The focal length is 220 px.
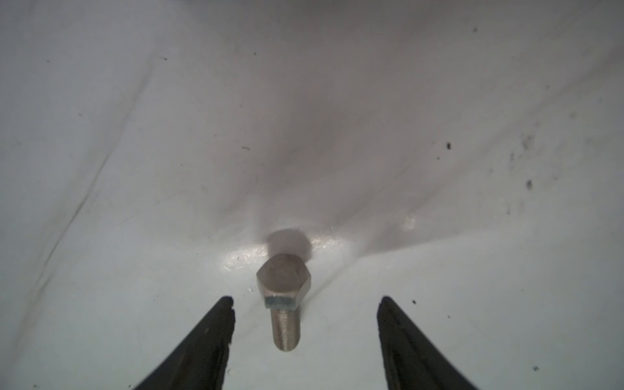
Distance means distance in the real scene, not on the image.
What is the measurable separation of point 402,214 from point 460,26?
0.245 ft

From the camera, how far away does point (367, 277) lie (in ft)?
0.39

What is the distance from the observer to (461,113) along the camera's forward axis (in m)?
0.09

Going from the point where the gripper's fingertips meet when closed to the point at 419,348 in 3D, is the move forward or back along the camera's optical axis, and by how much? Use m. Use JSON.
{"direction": "back", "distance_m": 0.029}

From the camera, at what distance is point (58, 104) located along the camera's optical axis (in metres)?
0.10

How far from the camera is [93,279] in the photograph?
12.8 cm

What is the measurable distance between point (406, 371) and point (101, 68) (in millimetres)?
164

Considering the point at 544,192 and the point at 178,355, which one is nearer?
the point at 178,355

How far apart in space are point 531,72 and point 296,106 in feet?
0.31

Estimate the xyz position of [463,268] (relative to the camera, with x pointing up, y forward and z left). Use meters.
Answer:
(-0.040, 0.114, -0.083)

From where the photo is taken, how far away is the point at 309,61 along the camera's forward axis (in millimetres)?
89

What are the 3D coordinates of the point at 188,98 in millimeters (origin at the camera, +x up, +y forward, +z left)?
(36, 95, 51)

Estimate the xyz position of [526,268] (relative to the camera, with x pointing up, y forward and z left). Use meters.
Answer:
(-0.039, 0.112, -0.114)

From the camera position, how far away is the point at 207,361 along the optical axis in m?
0.07

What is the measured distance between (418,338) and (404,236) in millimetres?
49

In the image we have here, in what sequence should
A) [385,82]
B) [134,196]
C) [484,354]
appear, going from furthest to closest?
[484,354] → [134,196] → [385,82]

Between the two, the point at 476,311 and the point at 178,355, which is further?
the point at 476,311

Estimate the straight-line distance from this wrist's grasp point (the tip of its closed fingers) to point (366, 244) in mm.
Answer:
43

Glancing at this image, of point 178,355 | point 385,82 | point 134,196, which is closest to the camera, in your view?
point 178,355

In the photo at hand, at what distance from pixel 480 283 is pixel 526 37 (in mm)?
107

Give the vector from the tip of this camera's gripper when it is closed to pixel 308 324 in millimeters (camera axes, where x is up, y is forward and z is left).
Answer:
(-27, 37, -1)

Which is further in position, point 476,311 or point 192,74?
point 476,311

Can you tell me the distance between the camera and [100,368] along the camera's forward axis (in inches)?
6.04

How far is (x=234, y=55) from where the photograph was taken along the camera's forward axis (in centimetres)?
9.0

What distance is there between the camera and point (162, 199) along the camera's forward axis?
110mm

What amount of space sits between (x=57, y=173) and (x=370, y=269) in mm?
166

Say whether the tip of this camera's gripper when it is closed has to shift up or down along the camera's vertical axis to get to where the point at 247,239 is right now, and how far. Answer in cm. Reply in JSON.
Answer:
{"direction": "up", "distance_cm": 2.5}
